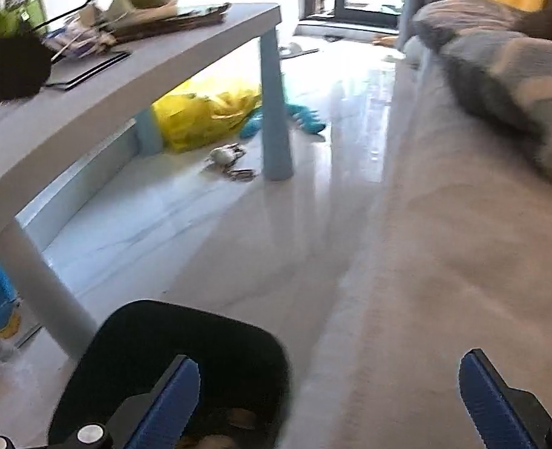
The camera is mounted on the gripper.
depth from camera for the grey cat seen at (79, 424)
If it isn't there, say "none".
none
